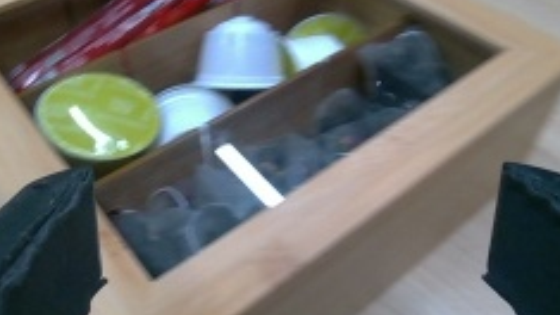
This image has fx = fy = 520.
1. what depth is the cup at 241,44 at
Roughly 25.8 centimetres.
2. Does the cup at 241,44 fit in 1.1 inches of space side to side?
No.
